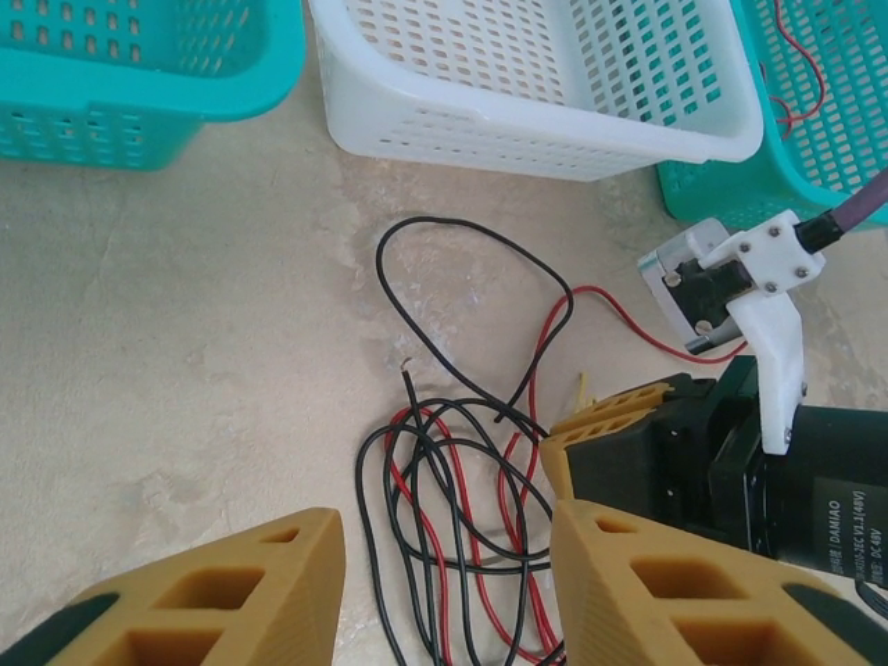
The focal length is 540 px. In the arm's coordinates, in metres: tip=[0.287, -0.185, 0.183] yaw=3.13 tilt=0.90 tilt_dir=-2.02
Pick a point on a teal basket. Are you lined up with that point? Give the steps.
Teal basket: at (113, 82)
Where the gripper would land if lowered vertically: (259, 519)
Error right in the image ≈ -0.073 m
Error up in the image ≈ 0.114 m
Image right, in the arm's axes = (cos(yaw), sin(yaw)) = (cos(3.13), sin(3.13)) = (-1.000, 0.012)
Image up, in the arm's axes = (-sin(yaw), cos(yaw)) = (-0.012, -1.000)
Move = error right · image right + error up · image up = -0.073 · (-1.000, 0.012) + 0.114 · (-0.012, -1.000) = (0.072, -0.115) m
Goal = tip + move = (0.287, -0.185) + (0.072, -0.115) = (0.359, -0.300) m
Length of the move = √(0.072² + (-0.115)²) = 0.136 m
Lined up (within 0.02 m)? 0.136 ≥ 0.02, so no
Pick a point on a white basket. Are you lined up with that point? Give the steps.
White basket: at (557, 89)
Where the gripper would land if lowered vertically: (259, 519)
Error right in the image ≈ 0.170 m
Error up in the image ≈ 0.293 m
Image right, in the arm's axes = (cos(yaw), sin(yaw)) = (cos(3.13), sin(3.13)) = (-1.000, 0.012)
Image up, in the arm's axes = (-sin(yaw), cos(yaw)) = (-0.012, -1.000)
Move = error right · image right + error up · image up = 0.170 · (-1.000, 0.012) + 0.293 · (-0.012, -1.000) = (-0.174, -0.291) m
Goal = tip + move = (0.287, -0.185) + (-0.174, -0.291) = (0.113, -0.476) m
Length of the move = √((-0.174)² + (-0.291)²) = 0.339 m
Lined up (within 0.02 m)? 0.339 ≥ 0.02, so no
